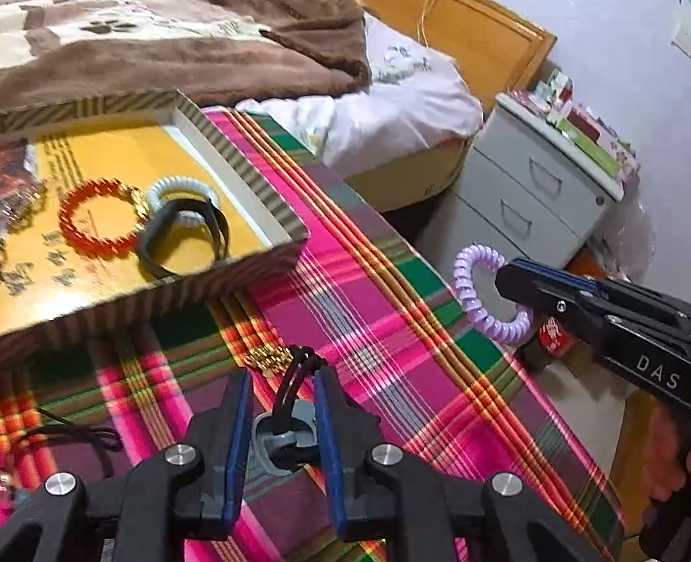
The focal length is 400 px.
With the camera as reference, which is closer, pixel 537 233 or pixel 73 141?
pixel 73 141

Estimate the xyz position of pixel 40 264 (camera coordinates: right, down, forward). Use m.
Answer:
(-0.183, -0.009, 0.188)

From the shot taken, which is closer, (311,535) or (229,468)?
(229,468)

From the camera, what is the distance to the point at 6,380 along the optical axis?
0.141 meters

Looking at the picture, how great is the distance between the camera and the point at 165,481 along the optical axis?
0.213ft

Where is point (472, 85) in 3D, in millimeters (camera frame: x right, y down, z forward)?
(464, -667, 1212)

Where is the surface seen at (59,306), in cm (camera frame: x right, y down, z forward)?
(-15.8, 1.5, 17.9)

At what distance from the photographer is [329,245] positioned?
31.3cm

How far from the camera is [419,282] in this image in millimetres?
326

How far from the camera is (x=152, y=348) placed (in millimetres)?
195

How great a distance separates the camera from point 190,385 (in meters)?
0.191

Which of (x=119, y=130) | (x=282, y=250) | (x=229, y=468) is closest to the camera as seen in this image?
(x=229, y=468)

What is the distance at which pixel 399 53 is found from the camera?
1.023 m

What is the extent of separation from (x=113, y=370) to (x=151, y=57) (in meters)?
0.661

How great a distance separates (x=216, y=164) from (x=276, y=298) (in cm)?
14.0

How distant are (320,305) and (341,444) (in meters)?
0.184

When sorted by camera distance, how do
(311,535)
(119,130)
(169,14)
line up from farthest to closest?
(169,14) → (119,130) → (311,535)

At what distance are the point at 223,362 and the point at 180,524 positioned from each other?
0.152 metres

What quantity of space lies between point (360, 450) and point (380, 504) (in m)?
0.015

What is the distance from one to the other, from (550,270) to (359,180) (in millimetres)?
605

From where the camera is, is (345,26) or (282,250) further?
(345,26)

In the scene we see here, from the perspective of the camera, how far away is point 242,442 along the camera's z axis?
8.4 cm

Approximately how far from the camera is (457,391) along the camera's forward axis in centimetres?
26.2
